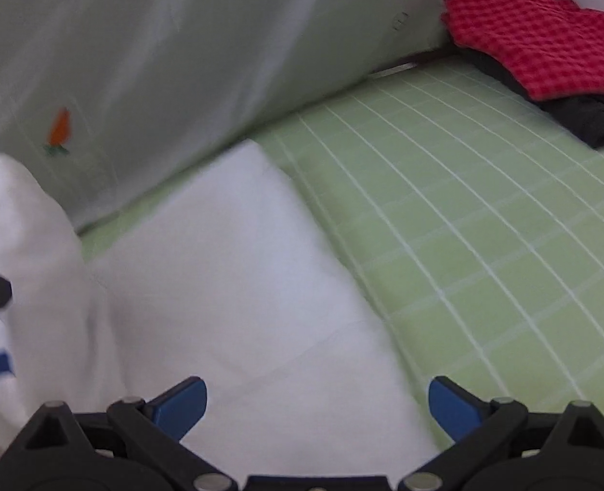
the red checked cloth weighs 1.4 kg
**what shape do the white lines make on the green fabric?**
a grid of squares or rectangles

**How far away from the viewer does the point at x=326, y=422 sit?**
~0.165 m.

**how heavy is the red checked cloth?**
1.4 kg

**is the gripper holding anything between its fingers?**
no, the gripper is open and there's nothing gripped between its fingers.

**i need the depth for the bed @ x=506, y=227**
~0.218 m.

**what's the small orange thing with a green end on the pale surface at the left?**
it looks like a carrot design

